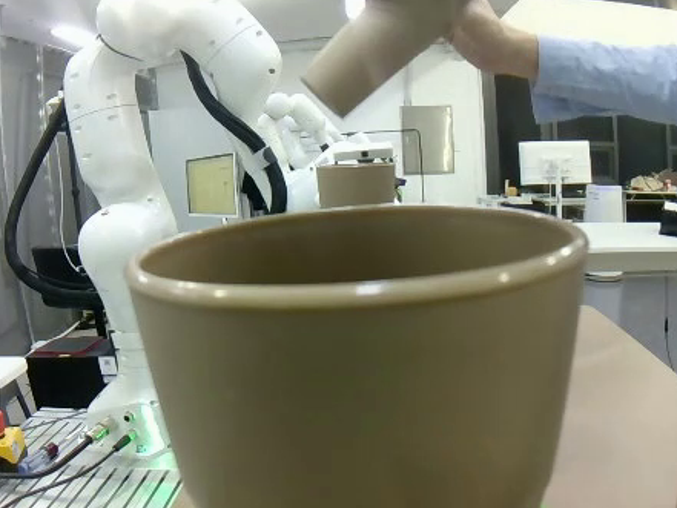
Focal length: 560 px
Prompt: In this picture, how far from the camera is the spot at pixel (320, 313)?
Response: Approximately 65 mm.

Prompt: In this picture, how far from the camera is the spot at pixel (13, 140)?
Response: Approximately 3935 mm.

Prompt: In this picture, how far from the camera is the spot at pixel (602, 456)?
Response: Approximately 476 mm.

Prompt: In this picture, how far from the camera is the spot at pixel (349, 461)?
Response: Approximately 71 mm.

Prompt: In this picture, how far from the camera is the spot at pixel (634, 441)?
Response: Approximately 493 mm.

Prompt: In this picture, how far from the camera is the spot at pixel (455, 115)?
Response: Approximately 5426 mm.

